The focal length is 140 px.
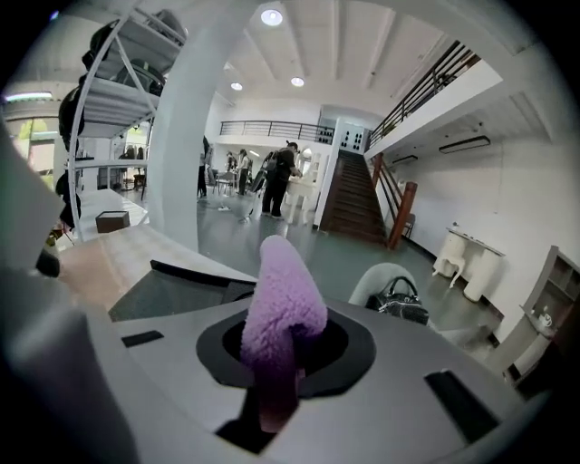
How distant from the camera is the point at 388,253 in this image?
2.003 metres

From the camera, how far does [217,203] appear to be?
2751 millimetres

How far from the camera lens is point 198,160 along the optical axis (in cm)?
68.6

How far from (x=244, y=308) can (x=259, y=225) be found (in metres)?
2.083

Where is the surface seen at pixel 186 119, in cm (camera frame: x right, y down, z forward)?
(-55.1, -57.6, 50.1)

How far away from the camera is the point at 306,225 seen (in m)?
2.531

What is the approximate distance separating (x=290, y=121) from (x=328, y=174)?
4.369m

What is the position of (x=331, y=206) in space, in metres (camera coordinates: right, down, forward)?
(0.673, -0.367, 2.213)

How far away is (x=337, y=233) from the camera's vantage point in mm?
2422

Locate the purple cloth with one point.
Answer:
(282, 290)

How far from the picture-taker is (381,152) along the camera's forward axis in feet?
10.484

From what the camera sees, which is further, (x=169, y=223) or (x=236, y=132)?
(x=236, y=132)

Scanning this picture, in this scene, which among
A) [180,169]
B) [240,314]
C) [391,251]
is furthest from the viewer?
[391,251]

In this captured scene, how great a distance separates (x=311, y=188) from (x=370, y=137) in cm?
449.7

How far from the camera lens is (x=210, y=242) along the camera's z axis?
1.382m

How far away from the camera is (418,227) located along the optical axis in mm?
2487

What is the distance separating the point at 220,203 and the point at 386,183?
400.3 cm

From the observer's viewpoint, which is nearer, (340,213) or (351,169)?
(340,213)
